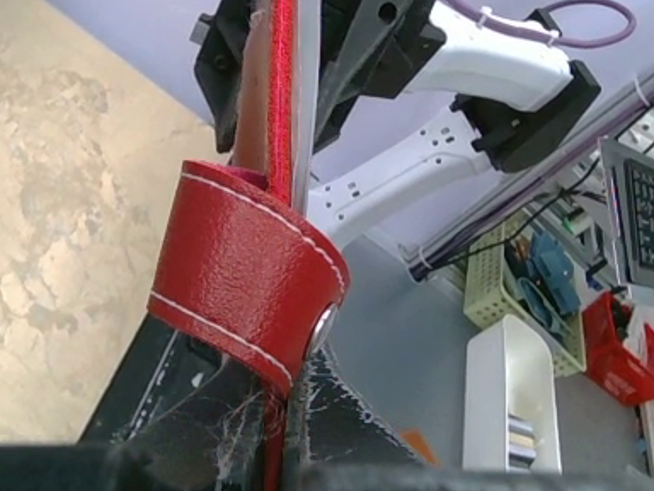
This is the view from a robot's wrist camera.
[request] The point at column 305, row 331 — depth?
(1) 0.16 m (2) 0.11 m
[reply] (2) 0.11 m
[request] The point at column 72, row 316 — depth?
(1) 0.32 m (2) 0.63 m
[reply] (2) 0.63 m
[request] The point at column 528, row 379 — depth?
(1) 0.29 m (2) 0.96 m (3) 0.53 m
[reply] (2) 0.96 m
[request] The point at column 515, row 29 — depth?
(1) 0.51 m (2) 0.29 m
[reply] (1) 0.51 m
